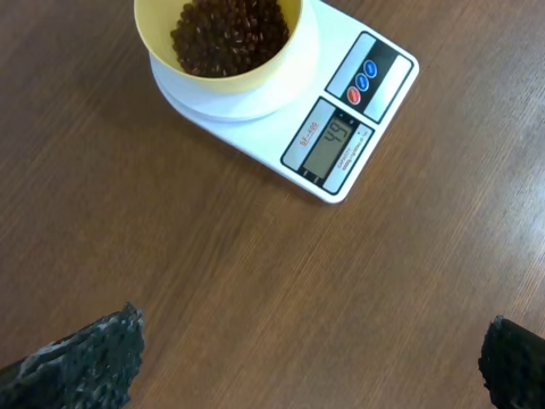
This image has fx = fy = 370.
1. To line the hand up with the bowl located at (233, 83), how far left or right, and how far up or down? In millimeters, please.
left 60 millimetres; up 35 millimetres
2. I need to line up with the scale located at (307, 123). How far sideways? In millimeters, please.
left 9 millimetres
